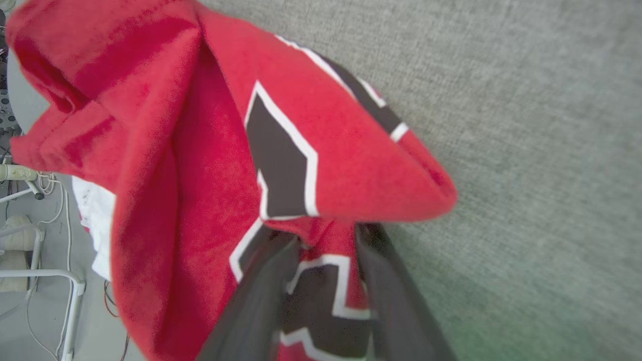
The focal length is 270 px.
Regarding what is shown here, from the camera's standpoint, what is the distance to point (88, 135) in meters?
0.125

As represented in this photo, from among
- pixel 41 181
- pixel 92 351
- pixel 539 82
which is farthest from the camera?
pixel 41 181

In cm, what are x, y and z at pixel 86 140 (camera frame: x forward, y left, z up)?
(12.7, 11.8, 2.0)

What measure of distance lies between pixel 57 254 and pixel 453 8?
1.680 metres

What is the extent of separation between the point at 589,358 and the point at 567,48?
0.248 feet

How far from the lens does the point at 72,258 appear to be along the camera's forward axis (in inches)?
42.09

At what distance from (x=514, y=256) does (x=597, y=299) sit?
19mm

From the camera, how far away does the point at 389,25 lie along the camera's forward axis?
80 millimetres

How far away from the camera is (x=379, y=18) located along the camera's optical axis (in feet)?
0.264

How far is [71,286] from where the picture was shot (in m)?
0.994

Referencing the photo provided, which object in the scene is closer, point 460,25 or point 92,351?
point 460,25

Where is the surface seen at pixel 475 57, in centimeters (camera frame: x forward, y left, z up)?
(7.0, -4.1, 3.3)

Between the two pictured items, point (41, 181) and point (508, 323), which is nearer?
point (508, 323)

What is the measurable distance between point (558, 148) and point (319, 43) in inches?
2.95

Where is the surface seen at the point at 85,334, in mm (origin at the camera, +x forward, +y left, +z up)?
(991, 923, -608)

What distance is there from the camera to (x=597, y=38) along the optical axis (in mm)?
58

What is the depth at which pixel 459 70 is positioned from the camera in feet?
0.236

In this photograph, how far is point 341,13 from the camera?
86mm

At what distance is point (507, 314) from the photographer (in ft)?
0.232

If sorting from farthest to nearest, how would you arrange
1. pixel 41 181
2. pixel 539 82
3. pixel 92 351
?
1. pixel 41 181
2. pixel 92 351
3. pixel 539 82
